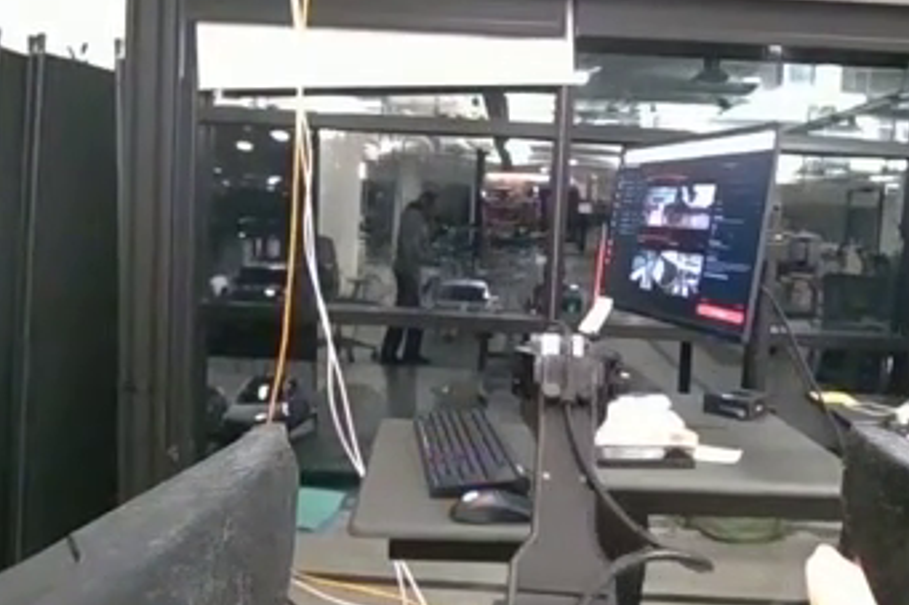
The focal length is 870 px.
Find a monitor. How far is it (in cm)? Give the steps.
Position in the image: (691, 201)
Endpoints: (673, 322), (699, 140)
Span in pixels = sqrt((699 - 673)^2 + (322 - 140)^2) = 184 px
Actual span: about 30.2 cm
Depth = focal length * actual span / span in pixels = 870 * 30.2 / 184 = 142.8 cm
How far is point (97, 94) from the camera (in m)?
2.79
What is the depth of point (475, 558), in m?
1.19
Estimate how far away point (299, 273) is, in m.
3.58
